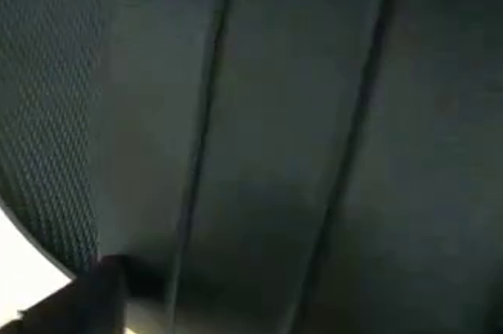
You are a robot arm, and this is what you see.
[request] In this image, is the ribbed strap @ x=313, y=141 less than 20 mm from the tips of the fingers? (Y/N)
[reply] N
